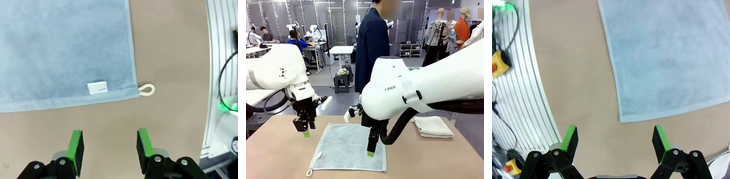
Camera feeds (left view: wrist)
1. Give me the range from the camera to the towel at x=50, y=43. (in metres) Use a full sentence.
Measured from the camera, the towel at x=50, y=43 is 0.271 metres away.
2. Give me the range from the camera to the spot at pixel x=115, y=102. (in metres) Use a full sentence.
Measured from the camera, the spot at pixel x=115, y=102 is 0.310 metres away.
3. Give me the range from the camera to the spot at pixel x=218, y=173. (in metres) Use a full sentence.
Measured from the camera, the spot at pixel x=218, y=173 is 1.499 metres away.
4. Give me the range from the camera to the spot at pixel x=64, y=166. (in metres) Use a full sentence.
Measured from the camera, the spot at pixel x=64, y=166 is 0.094 metres away.
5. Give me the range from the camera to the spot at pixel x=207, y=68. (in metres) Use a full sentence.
Measured from the camera, the spot at pixel x=207, y=68 is 0.312 metres away.
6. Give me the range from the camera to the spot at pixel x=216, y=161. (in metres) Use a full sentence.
Measured from the camera, the spot at pixel x=216, y=161 is 1.556 metres away.
